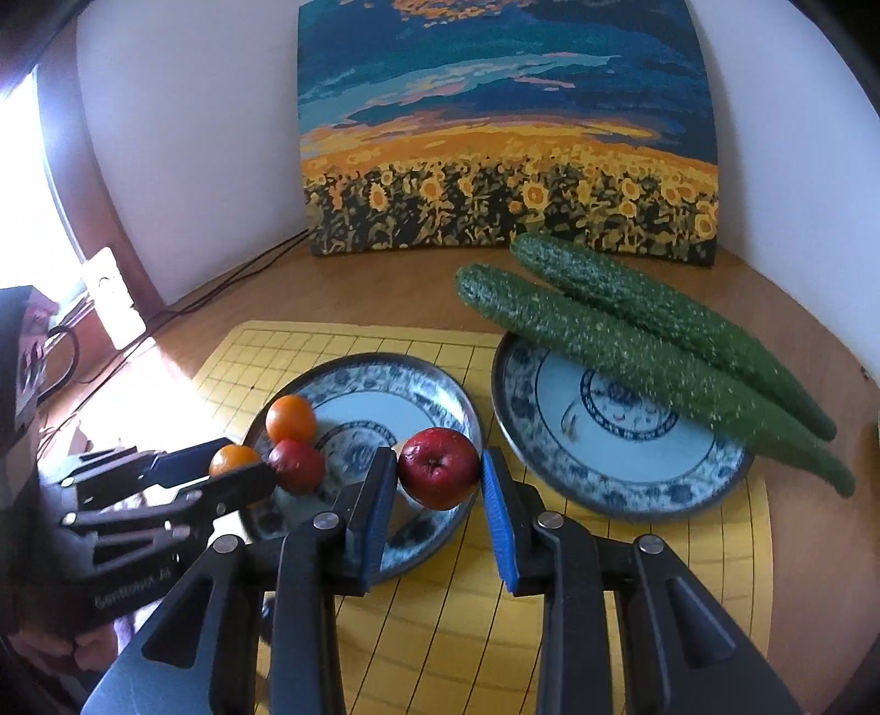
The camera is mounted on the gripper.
What gripper opening do I need for the red apple at (438, 465)?
Answer:
29 millimeters
What's the camera depth reading for the blue-patterned plate at (621, 455)?
Answer:
158 millimeters
